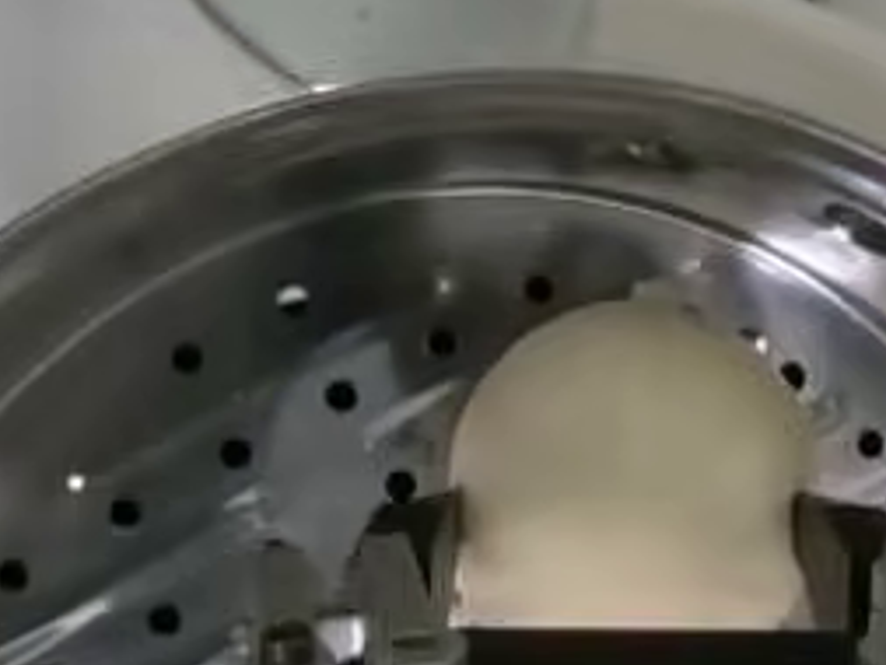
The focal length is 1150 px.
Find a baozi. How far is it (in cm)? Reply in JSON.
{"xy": [632, 467], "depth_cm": 22.5}
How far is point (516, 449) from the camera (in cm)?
22.7
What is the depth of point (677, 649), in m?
0.159
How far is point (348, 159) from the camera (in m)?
0.238
